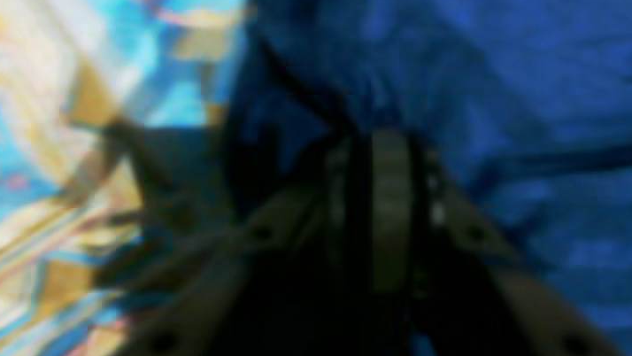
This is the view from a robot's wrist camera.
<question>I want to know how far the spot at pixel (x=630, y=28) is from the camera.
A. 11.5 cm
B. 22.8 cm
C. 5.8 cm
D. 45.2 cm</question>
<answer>A</answer>
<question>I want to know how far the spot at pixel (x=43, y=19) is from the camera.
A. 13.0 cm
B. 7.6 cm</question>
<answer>A</answer>
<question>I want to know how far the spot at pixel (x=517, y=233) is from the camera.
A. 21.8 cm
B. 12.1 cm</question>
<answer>B</answer>
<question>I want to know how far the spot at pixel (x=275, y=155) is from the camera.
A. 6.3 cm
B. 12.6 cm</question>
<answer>B</answer>
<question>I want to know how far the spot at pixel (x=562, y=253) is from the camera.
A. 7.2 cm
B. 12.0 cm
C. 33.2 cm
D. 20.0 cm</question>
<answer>B</answer>
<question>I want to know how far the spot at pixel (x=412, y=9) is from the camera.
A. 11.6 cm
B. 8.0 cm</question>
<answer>A</answer>
